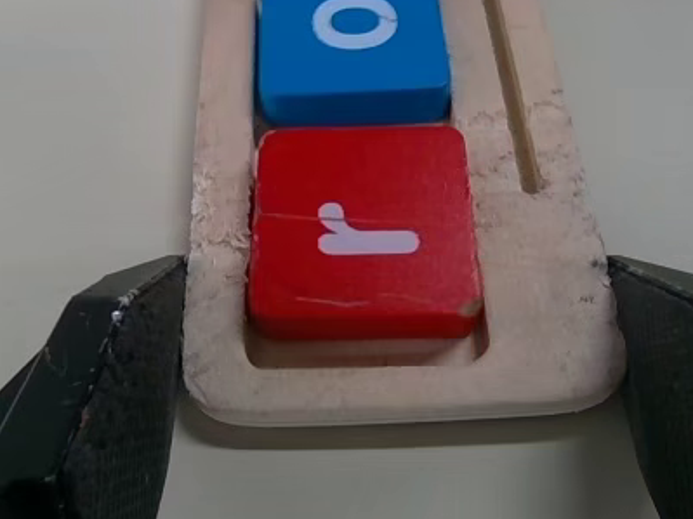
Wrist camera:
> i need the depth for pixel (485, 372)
3.6 inches
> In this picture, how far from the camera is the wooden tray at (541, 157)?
4.2 inches
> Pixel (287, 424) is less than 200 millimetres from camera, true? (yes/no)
yes
